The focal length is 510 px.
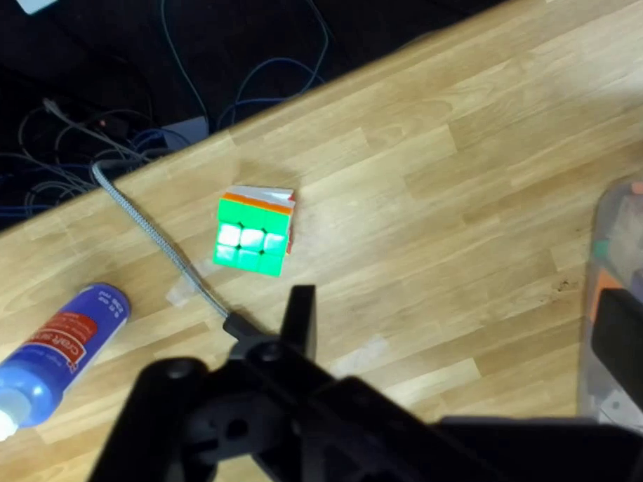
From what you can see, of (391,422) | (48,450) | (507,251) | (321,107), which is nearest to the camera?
(391,422)

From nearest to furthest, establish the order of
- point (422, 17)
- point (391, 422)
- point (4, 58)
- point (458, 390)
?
point (391, 422), point (458, 390), point (422, 17), point (4, 58)

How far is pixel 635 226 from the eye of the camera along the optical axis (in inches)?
15.19

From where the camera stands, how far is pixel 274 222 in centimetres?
40.7

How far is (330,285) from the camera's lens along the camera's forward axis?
0.487 meters

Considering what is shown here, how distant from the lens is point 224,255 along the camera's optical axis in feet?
1.390

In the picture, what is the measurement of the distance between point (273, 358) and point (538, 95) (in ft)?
1.266

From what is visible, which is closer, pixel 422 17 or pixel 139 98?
pixel 422 17

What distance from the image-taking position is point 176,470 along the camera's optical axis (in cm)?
8.4

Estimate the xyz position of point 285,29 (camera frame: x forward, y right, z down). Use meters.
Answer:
(1.095, -0.074, -0.446)

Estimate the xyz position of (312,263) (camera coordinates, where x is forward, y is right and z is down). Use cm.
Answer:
(47.9, -0.8, 2.1)

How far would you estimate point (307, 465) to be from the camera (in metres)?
0.097

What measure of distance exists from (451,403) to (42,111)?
108.4 centimetres

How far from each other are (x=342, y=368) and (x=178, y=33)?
880mm

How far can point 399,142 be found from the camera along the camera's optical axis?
434mm

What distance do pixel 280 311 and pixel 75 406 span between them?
0.241 m

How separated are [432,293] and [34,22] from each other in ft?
3.513

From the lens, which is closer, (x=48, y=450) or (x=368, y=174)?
(x=368, y=174)

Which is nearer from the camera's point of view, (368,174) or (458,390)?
(368,174)

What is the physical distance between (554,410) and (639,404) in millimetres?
445

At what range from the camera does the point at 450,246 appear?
0.464 meters

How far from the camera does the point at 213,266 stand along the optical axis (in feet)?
1.592

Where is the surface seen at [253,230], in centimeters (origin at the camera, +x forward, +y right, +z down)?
(41.1, -5.3, -0.8)
